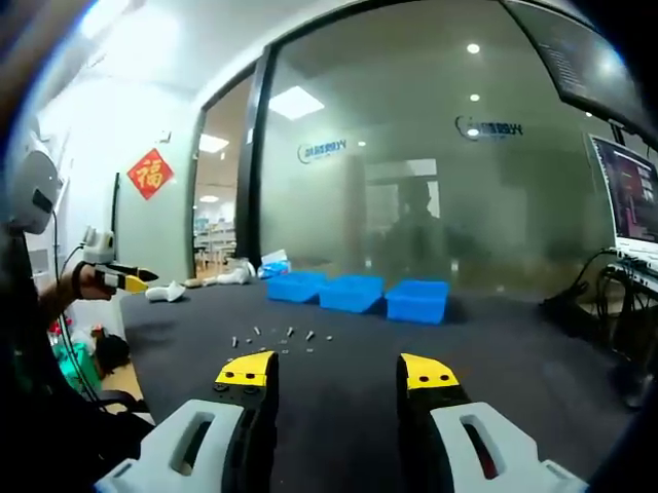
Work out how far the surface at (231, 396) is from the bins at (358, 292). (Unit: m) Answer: 0.402 m
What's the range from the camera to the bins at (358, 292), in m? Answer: 0.455 m
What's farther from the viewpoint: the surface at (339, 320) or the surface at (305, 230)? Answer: the surface at (305, 230)
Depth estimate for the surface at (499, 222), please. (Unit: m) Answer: 0.519 m
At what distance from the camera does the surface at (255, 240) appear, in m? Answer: 1.065 m
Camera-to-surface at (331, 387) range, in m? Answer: 0.214 m
